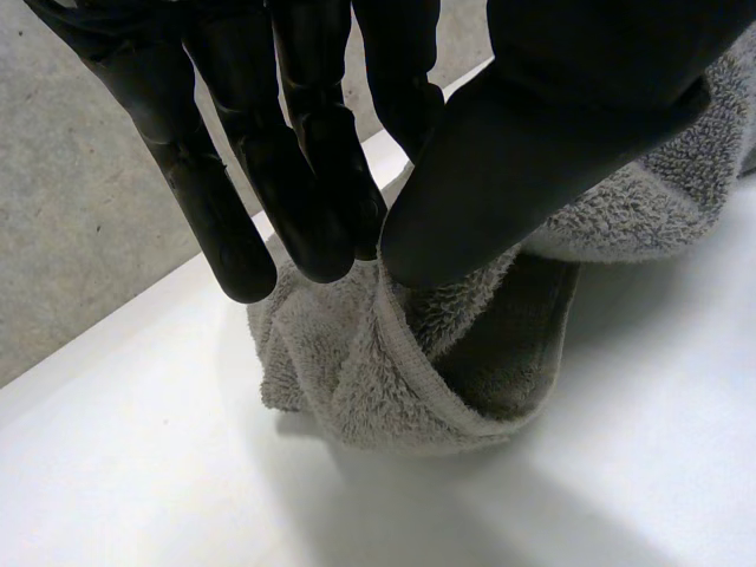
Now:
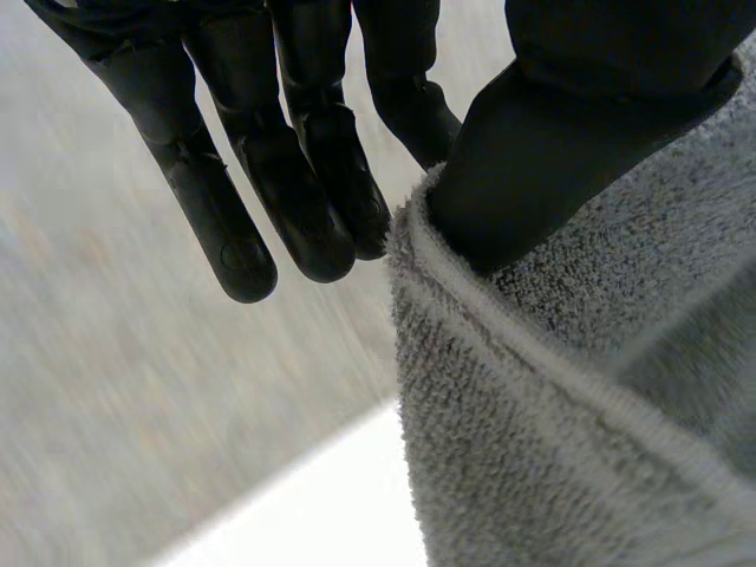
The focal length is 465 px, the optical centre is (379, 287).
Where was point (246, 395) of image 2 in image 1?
[105, 196]
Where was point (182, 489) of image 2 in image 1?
[49, 297]
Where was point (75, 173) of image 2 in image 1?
out of view
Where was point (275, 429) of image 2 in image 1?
[147, 234]
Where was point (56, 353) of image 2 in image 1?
out of view
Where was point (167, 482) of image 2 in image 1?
[28, 291]
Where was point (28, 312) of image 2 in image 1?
out of view
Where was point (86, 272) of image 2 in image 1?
out of view
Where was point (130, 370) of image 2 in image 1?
out of view
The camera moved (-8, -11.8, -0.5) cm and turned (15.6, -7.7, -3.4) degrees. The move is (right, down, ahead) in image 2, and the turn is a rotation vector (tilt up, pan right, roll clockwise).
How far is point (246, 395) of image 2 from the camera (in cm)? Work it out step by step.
Same point in image 1: (105, 196)
Lens distortion: small
Corrected for the turn = (105, 196) rotated by (-15.6, 7.7, 3.4) degrees = (189, 313)
Disparity in y = 313 - 395 = -82 px
Pixels from centre = 313 - 287 = 26 px
Depth = (focal length · move down - pixels from centre · move ahead) / disparity = (465 · (-11.8) - 26 · (-0.5)) / (-82) = (-5487 - (-13)) / (-82) = -5474 / (-82) = 66.8 cm
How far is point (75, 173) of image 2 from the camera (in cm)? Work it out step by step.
Same point in image 1: out of view, so can't triangulate
Depth ≈ 57.5 cm
